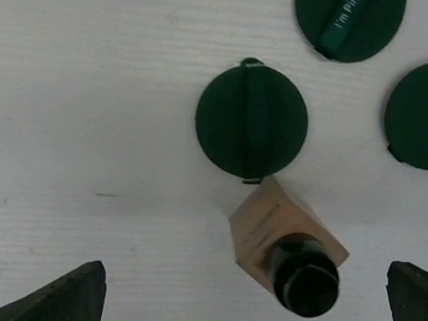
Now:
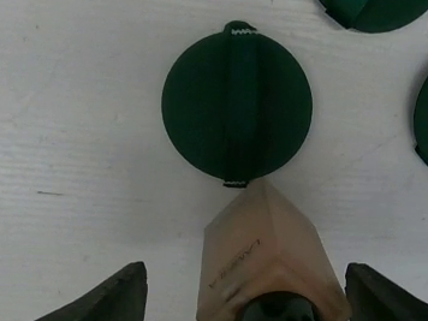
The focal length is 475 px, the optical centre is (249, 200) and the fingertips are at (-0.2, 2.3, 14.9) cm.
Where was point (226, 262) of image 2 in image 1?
[254, 225]
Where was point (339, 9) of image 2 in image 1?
[323, 46]
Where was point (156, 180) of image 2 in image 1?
[191, 181]
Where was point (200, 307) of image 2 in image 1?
[237, 257]
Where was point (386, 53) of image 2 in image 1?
[360, 77]
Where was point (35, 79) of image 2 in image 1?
[100, 106]
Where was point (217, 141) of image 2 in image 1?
[237, 148]
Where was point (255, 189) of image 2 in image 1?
[268, 182]
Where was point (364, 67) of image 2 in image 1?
[345, 88]
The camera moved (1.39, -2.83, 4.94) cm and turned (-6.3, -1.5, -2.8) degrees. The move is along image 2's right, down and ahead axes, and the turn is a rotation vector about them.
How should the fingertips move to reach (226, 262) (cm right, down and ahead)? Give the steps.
Same point in image 1: (254, 225)
Lens distortion: small
Corrected for the turn = (254, 225) rotated by (6.3, 1.5, 2.8) degrees = (267, 173)
Parallax in y = 173 − 262 = -89 px
Pixels from centre = 173 − 200 = -27 px
Depth = (focal length × move down − pixels from centre × move ahead) ÷ parallax = (475 × (-2.83) − (-27) × 4.94) ÷ (-89) = (-1344.25 − (-133.38)) ÷ (-89) = -1210.87 ÷ (-89) = 13.6 cm
Right of the camera = (x − centre x) × depth ÷ focal length = (226 − 249) × 13.6 ÷ 475 = -0.7 cm
Down from the camera = (y − centre y) × depth ÷ focal length = (262 − 200) × 13.6 ÷ 475 = 1.8 cm
From the fingertips = (right, down, depth) − fingertips = (-0.7, 1.8, 13.6) − (-0.2, 2.3, 14.9) = (-0.5, -0.5, -1.3) cm
Is that point where the fingertips would close? maybe
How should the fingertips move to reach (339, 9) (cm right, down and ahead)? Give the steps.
Same point in image 1: (323, 46)
Lens distortion: small
Corrected for the turn = (323, 46) rotated by (6.3, 1.5, 2.8) degrees = (348, -11)
Parallax in y = -11 − 9 = -20 px
Pixels from centre = -11 − 200 = -211 px
Depth = (focal length × move down − pixels from centre × move ahead) ÷ parallax = (475 × (-2.83) − (-211) × 4.94) ÷ (-20) = (-1344.25 − (-1042.34)) ÷ (-20) = -301.91 ÷ (-20) = 15.1 cm
Right of the camera = (x − centre x) × depth ÷ focal length = (339 − 249) × 15.1 ÷ 475 = 2.9 cm
Down from the camera = (y − centre y) × depth ÷ focal length = (9 − 200) × 15.1 ÷ 475 = -6.1 cm
From the fingertips = (right, down, depth) − fingertips = (2.9, -6.1, 15.1) − (-0.2, 2.3, 14.9) = (3.1, -8.4, 0.2) cm
Is that point where the fingertips would close? no
